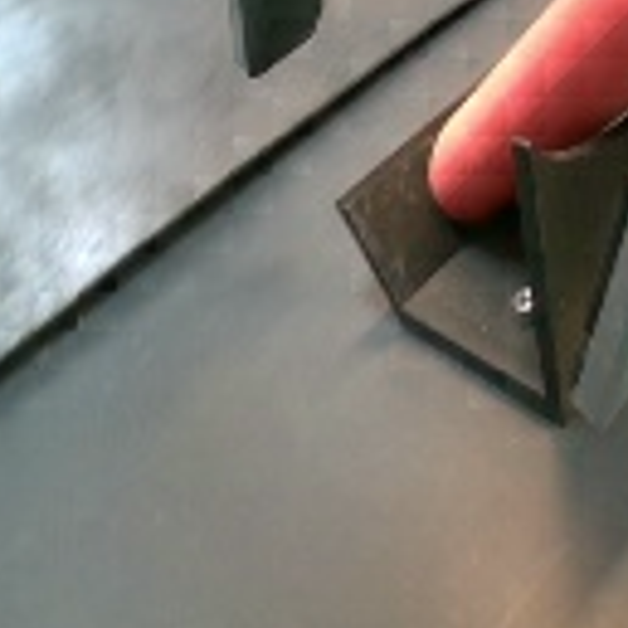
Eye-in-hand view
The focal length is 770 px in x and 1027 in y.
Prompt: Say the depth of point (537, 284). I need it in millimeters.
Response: 216 millimeters

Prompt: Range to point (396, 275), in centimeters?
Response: 29.4 centimeters

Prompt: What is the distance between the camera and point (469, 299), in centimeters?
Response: 28.2 centimeters

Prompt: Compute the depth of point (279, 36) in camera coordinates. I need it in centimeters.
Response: 16.7 centimeters

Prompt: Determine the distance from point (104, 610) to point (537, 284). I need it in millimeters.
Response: 158 millimeters

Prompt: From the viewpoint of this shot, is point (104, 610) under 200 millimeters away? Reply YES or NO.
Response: NO

